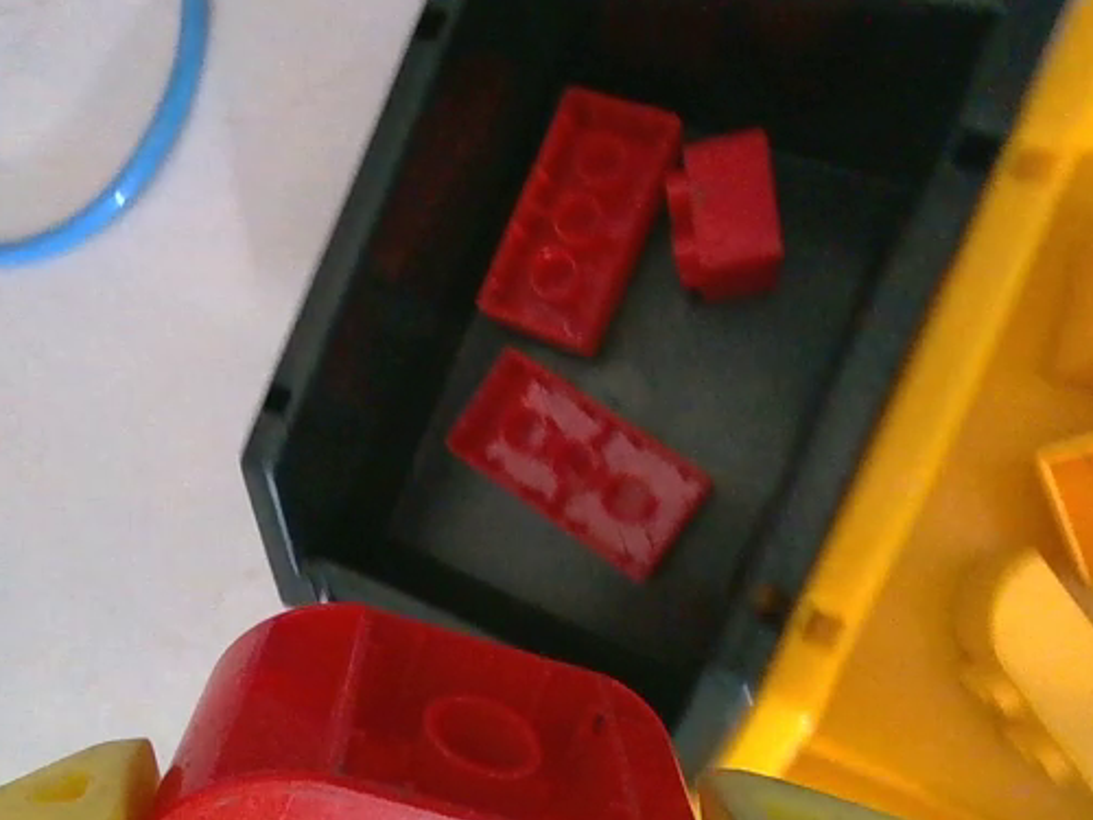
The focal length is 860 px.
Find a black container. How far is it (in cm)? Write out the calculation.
Pixel: (884, 79)
Edges: (366, 161), (894, 376)
Size in pixels = sqrt((894 - 366)^2 + (376 - 161)^2) = 570 px
True size ≈ 11.7 cm
Depth = focal length * true size / size in pixels = 860 * 11.7 / 570 = 17.7 cm
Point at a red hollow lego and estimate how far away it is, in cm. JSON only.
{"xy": [388, 781], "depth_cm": 7.5}
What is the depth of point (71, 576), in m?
0.306
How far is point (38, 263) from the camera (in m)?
0.318
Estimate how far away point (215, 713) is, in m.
0.082
